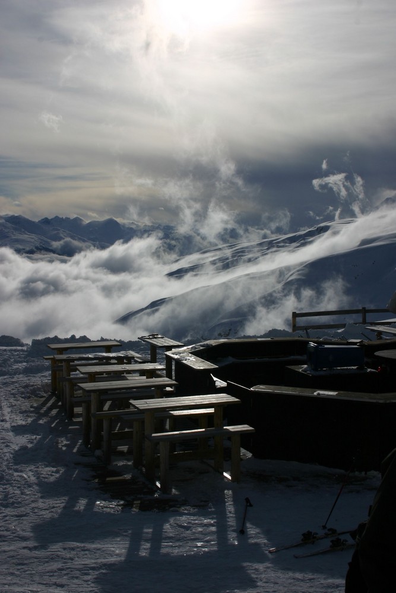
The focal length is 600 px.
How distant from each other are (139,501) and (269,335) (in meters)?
10.3

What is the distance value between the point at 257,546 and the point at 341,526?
0.86 metres

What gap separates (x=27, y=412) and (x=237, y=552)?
5763 mm

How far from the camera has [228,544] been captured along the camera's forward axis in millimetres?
4781

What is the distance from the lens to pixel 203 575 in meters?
4.24

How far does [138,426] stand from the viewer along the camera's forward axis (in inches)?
275

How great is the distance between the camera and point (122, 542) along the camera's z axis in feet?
15.7

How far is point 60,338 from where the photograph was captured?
14648 mm

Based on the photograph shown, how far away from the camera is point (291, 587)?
405 centimetres

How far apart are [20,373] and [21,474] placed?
6050 mm

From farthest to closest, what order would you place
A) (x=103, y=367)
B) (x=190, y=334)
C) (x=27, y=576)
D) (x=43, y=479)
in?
(x=190, y=334) > (x=103, y=367) > (x=43, y=479) > (x=27, y=576)

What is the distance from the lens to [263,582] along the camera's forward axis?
4.14m

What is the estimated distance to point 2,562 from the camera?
4.45 metres

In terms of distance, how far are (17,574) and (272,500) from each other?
260cm

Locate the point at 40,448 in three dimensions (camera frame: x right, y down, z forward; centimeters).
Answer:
(-202, 195, 761)

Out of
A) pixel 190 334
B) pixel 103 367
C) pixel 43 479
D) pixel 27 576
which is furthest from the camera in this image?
pixel 190 334

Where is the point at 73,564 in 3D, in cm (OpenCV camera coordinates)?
(-92, 198, 438)

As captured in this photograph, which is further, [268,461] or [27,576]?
[268,461]

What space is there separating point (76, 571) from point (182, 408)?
2844 millimetres

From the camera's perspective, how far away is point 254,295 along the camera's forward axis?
210 feet

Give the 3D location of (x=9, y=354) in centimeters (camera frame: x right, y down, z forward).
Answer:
(-434, 134, 1368)

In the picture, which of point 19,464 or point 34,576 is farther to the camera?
point 19,464
